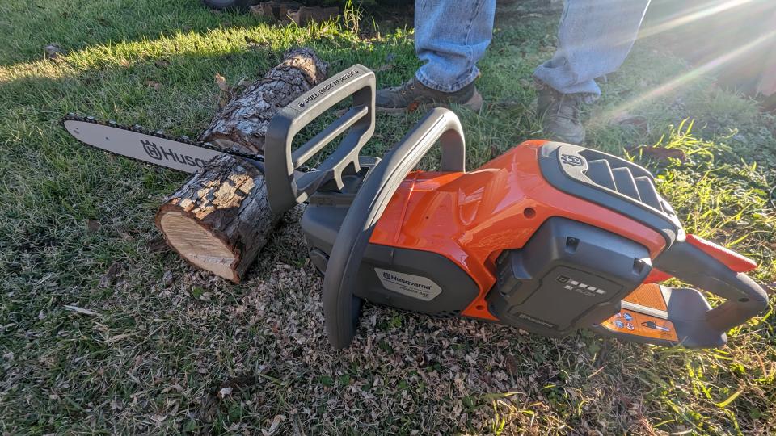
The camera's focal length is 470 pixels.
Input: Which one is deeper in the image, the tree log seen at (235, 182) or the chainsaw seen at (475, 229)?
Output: the tree log
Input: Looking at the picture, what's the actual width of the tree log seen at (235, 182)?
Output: 4.9 in
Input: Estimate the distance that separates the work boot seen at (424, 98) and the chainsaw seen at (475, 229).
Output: 20.0 in
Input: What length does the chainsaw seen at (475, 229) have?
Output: 29.8 in
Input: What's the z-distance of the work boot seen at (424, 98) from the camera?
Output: 36.6 in
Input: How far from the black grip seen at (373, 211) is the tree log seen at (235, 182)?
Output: 12.6 in
